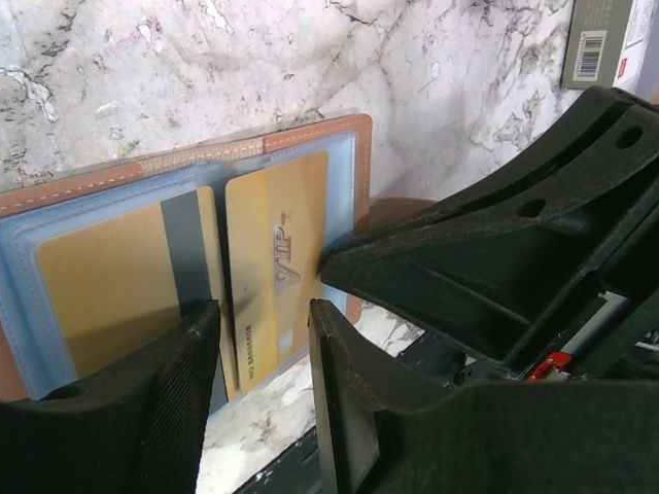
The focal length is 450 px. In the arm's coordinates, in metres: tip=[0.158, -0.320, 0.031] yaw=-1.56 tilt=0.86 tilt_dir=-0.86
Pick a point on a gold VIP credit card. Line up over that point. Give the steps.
Gold VIP credit card: pixel (277, 237)
Going straight down, the gripper lands at: (242, 296)
Gap right in the picture ≈ 0.017 m
Gap up in the picture ≈ 0.018 m
Picture right, in the arm's axes = (cos(yaw), sin(yaw)) = (cos(-1.56), sin(-1.56)) = (0.011, -1.000)
Picture up, in the arm's axes = (-sin(yaw), cos(yaw)) = (1.000, 0.011)
Move = gap right * picture right + gap up * picture up = 0.017 * (0.011, -1.000) + 0.018 * (1.000, 0.011) = (0.018, -0.017) m
Goal = tip + move = (0.158, -0.320) + (0.018, -0.017) = (0.176, -0.337) m
Length of the move = sqrt(0.018^2 + (-0.017)^2) = 0.025 m
Lined up already (within 0.02 m)? 0.025 >= 0.02, so no
